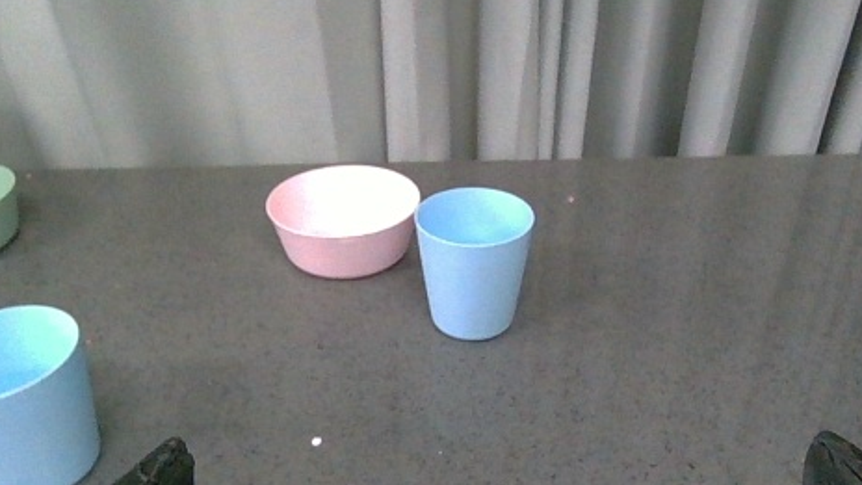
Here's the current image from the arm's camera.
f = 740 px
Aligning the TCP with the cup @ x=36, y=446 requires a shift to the left.
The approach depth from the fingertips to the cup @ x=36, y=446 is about 20.2 cm.
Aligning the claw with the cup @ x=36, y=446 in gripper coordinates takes 20.8 cm left and 18.2 cm down.
